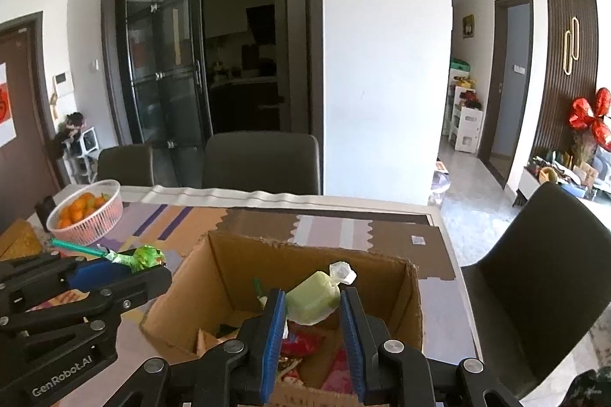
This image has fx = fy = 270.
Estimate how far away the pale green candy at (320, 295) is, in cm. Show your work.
Actual size ≈ 2.0 cm
Endpoints: (308, 277), (332, 312)
Size in the image = √((332 − 308)² + (312 − 277)²) = 42 px
Depth = focal length × actual size / size in the image = 270 × 2.0 / 42 = 12.9 cm
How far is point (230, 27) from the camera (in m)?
2.773
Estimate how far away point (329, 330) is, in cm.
35.1
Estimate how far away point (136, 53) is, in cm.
130.4
